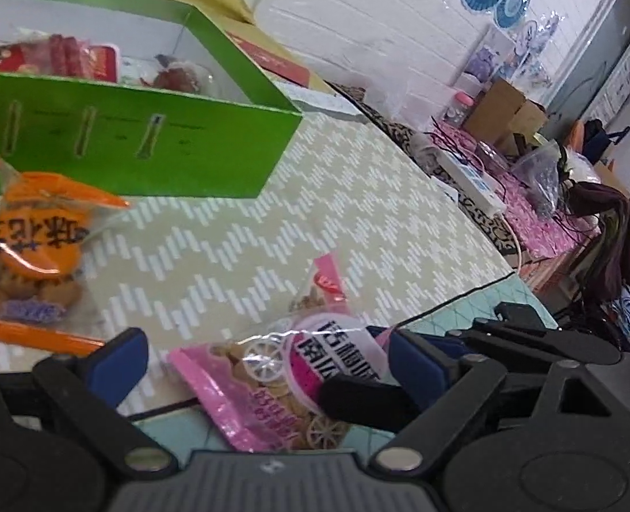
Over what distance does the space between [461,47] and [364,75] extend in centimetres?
42.8

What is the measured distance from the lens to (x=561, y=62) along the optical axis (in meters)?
1.75

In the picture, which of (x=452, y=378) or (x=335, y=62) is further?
(x=335, y=62)

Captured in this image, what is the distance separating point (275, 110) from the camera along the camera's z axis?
238mm

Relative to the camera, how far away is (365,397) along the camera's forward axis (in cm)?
15.0

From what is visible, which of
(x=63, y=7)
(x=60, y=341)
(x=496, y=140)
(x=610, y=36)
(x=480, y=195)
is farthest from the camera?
(x=610, y=36)

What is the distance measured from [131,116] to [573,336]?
260 millimetres

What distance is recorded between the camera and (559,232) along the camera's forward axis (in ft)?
4.03

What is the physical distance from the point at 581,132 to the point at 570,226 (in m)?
1.58

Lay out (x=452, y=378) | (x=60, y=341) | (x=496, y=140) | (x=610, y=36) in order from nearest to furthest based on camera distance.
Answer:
(x=452, y=378)
(x=60, y=341)
(x=496, y=140)
(x=610, y=36)

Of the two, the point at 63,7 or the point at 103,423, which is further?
the point at 63,7

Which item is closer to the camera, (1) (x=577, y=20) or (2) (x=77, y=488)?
(2) (x=77, y=488)

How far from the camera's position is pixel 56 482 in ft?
0.16

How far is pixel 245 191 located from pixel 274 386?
15.7 cm

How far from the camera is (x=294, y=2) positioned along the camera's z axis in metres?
0.80

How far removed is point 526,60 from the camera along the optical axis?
1.52 metres

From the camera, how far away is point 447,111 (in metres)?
1.47

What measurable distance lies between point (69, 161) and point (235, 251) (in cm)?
10.5

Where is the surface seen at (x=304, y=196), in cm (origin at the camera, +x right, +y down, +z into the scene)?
(-0.8, -4.6, 32.6)

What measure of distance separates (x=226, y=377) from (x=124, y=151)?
12.7cm

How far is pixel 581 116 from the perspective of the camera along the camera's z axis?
98.43 inches

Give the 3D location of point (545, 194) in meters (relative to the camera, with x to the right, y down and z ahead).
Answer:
(0.737, -0.184, 1.214)

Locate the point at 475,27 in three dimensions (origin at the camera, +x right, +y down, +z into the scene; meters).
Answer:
(0.546, -0.736, 1.193)
